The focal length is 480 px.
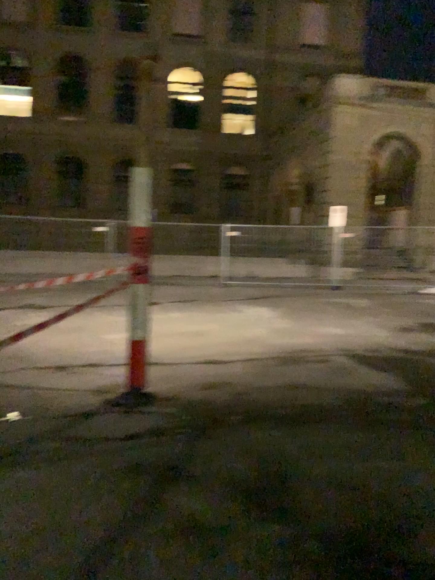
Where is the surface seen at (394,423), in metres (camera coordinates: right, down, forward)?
(1.35, 1.07, 3.68)

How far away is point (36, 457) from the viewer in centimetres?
302

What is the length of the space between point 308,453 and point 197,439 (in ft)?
2.48

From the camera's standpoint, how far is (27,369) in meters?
4.83

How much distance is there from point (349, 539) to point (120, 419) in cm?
199

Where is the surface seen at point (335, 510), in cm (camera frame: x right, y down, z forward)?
(61, 116, 247)

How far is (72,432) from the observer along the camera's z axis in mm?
3406

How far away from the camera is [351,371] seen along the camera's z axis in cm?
496

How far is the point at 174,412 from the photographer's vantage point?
12.7 feet

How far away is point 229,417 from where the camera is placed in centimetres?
380

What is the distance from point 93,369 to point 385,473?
3105 millimetres

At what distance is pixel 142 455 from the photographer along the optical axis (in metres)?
3.07

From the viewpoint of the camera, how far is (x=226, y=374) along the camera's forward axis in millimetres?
4957

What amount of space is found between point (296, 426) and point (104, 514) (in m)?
1.67

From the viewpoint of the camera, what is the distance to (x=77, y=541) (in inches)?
86.3

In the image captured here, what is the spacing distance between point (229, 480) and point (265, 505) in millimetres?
314

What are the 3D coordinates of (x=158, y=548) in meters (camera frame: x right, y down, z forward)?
(-0.26, 1.18, 2.15)
